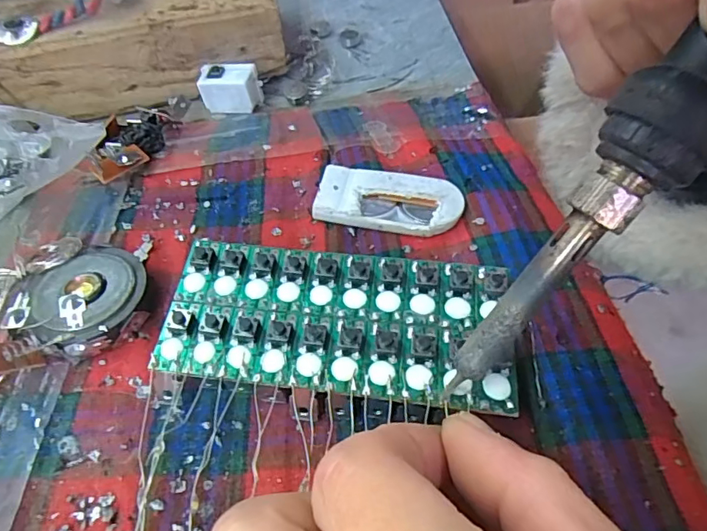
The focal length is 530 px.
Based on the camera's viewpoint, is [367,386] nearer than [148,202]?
Yes

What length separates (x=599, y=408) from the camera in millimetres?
140

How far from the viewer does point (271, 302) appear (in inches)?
5.86

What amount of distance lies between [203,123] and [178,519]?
169 millimetres

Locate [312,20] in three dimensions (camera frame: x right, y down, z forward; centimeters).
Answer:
(-2.4, -14.1, 30.2)

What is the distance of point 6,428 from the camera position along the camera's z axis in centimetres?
14.0

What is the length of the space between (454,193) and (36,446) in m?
0.151

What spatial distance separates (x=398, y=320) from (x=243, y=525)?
7.3cm

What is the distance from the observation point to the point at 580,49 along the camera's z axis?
0.138 meters

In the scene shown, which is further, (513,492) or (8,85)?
(8,85)

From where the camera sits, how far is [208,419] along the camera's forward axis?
14.2 cm

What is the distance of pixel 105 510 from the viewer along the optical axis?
12.6 cm

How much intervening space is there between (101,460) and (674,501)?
5.54 inches

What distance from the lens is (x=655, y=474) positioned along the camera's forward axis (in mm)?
129

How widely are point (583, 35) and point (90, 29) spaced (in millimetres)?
196

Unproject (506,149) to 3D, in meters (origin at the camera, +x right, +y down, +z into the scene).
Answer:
(0.061, -0.046, 0.216)

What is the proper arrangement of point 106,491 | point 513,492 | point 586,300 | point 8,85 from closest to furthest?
point 513,492, point 106,491, point 586,300, point 8,85

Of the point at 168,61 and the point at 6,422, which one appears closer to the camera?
the point at 6,422

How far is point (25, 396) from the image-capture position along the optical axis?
0.147m

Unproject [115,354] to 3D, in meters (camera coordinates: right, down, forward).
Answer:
(-0.072, 0.027, 0.154)

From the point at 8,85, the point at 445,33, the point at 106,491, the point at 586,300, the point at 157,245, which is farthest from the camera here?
the point at 445,33

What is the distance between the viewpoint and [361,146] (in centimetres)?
21.6

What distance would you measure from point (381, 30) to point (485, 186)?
14.7 cm
